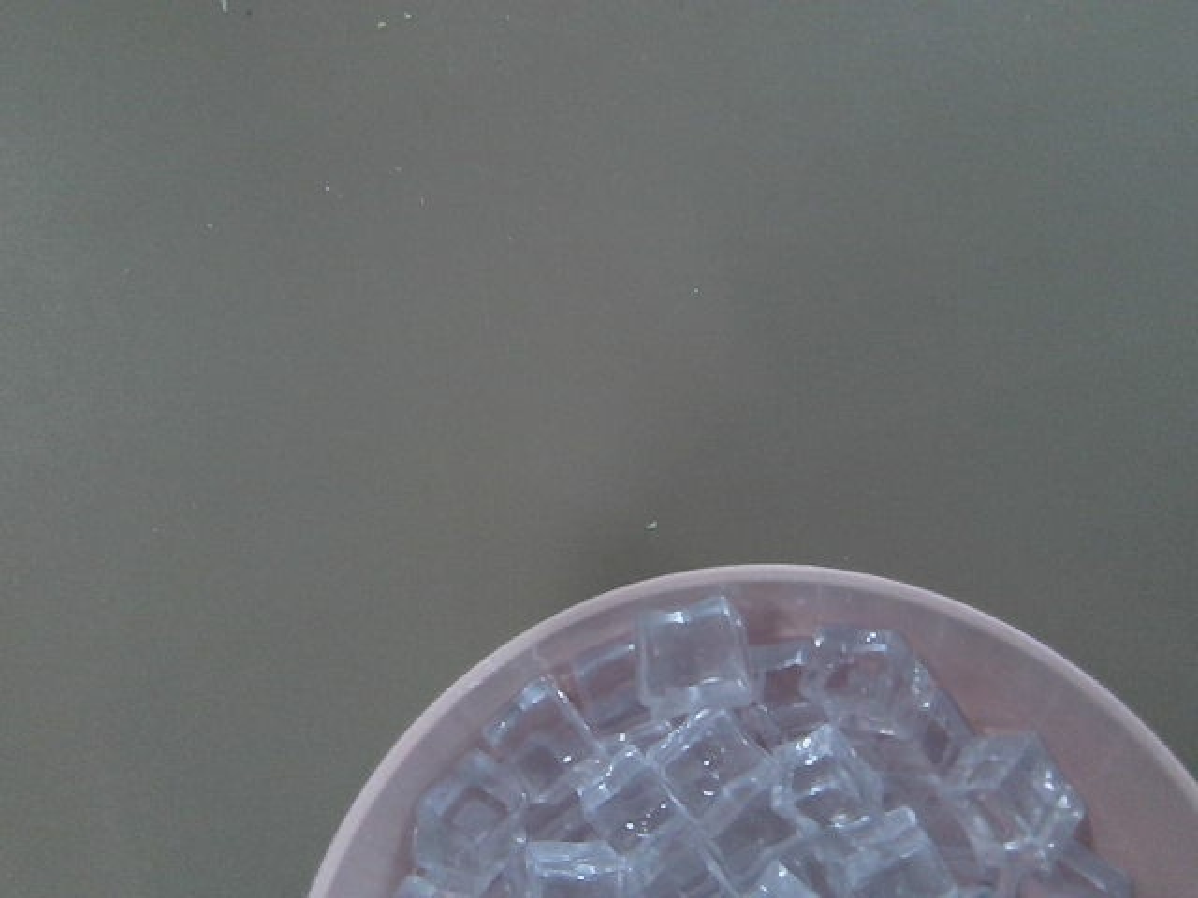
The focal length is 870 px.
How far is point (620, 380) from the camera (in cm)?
28.6
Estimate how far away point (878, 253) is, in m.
0.288
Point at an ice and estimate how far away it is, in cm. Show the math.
Pixel: (693, 653)
Endpoints: (638, 665), (745, 648)
Size in pixels = sqrt((745 - 638)**2 + (665 - 648)**2) = 108 px
Real size ~ 2.5 cm
Distance = focal length * real size / size in pixels = 870 * 2.5 / 108 = 20.1 cm
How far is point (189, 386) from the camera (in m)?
0.293
